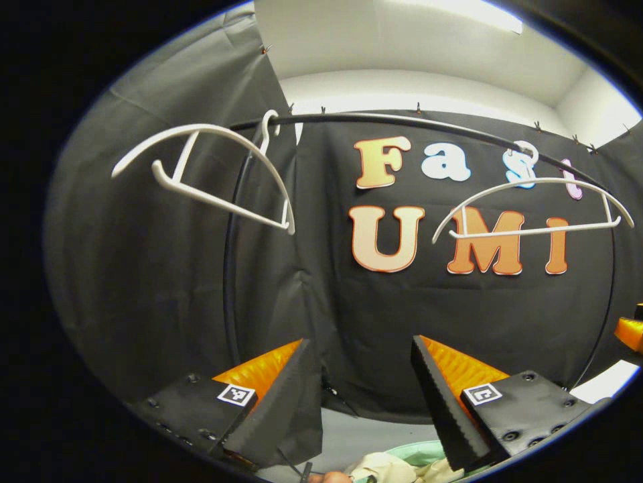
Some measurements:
lens-to-black rail at x=443, y=125 distance - 25 centimeters
the spot at pixel x=463, y=272-the spot at pixel x=372, y=244 closer to camera - the spot at pixel x=463, y=272
the spot at pixel x=453, y=145 depth value - 84 centimeters
farther target (the spot at pixel x=436, y=339, the spot at pixel x=449, y=388) - the spot at pixel x=436, y=339
the spot at pixel x=521, y=336 distance to camera - 57 centimeters
the spot at pixel x=384, y=83 depth (from camera) - 118 centimeters
